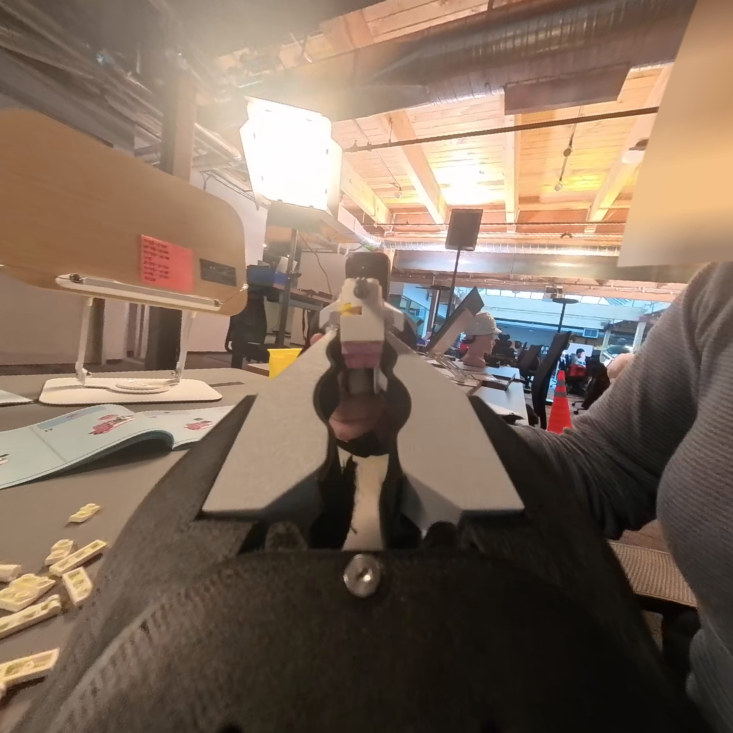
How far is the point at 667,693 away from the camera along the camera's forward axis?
4.2 centimetres

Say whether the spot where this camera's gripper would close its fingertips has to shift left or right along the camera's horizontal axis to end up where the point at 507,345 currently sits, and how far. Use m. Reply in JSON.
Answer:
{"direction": "right", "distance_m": 1.721}

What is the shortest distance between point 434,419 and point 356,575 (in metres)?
0.045

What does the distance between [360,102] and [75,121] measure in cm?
285.3

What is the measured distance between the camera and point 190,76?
2416 millimetres

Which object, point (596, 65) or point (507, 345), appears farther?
point (507, 345)

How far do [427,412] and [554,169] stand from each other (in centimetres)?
542.0

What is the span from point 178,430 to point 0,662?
10.16 inches

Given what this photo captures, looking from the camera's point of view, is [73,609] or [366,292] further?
[73,609]

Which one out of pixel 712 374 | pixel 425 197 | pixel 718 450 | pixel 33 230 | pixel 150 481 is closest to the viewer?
pixel 718 450

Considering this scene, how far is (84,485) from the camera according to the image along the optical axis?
0.814 feet

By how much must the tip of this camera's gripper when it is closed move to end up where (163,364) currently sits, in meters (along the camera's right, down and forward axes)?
(-1.878, -0.004, 2.688)

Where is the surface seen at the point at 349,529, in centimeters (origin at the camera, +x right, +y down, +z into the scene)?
(-1.3, 12.7, 24.0)

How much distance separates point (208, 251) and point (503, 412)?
710mm

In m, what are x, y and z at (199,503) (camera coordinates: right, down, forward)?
(-0.035, 0.029, 0.065)

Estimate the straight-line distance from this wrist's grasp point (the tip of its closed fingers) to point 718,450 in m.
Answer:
0.226

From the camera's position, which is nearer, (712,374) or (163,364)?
(712,374)

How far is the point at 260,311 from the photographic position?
316.8 centimetres

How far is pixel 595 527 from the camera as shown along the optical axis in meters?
0.061

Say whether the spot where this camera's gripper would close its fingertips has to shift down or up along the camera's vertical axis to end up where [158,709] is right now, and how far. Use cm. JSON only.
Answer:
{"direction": "down", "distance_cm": 5.7}

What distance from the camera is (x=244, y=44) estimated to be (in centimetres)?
236.0

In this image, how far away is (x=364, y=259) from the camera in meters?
0.301

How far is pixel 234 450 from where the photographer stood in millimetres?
76

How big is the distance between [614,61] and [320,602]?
2.931m

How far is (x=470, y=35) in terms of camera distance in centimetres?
189.1

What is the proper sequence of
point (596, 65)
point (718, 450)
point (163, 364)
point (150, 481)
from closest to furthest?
point (718, 450) → point (150, 481) → point (596, 65) → point (163, 364)

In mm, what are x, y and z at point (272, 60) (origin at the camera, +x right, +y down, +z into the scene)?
(-768, -2494, 2510)
